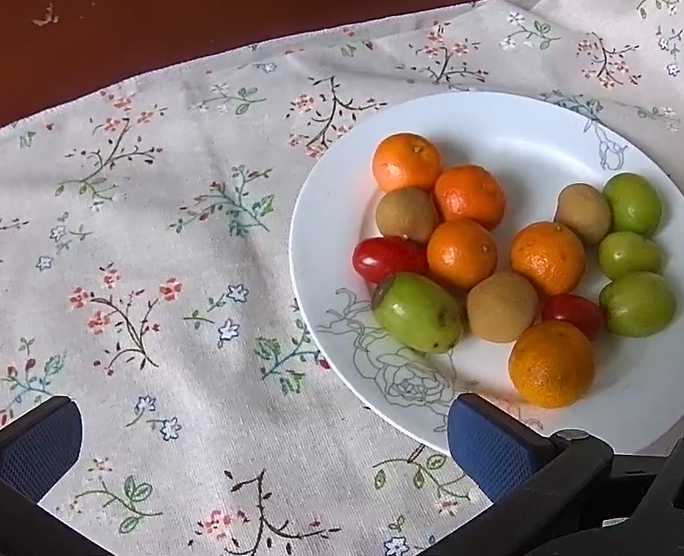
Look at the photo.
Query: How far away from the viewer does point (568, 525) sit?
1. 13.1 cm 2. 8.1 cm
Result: 2. 8.1 cm
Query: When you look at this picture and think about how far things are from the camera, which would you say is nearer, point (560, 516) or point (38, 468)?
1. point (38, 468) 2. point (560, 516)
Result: 2. point (560, 516)
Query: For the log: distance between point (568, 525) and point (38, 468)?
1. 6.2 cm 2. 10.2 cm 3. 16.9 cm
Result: 2. 10.2 cm
